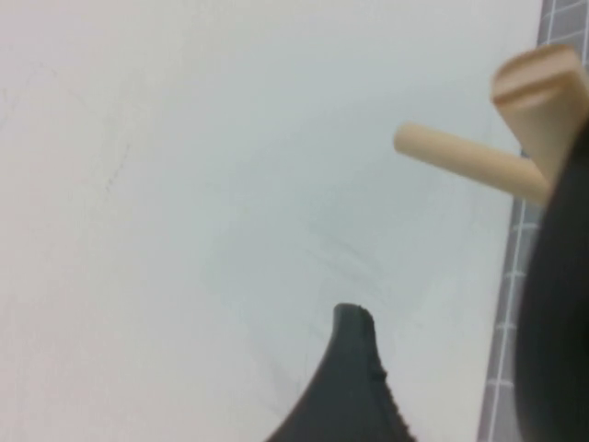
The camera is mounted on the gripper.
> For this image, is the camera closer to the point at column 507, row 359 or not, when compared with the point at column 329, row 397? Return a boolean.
false
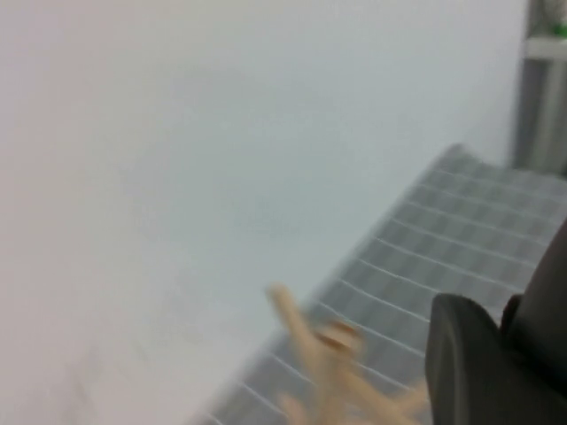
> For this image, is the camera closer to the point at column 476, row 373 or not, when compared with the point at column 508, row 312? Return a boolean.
true
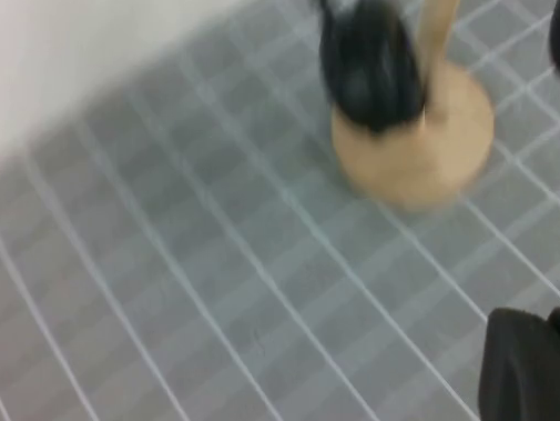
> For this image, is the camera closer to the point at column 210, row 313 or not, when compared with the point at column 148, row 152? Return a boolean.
true
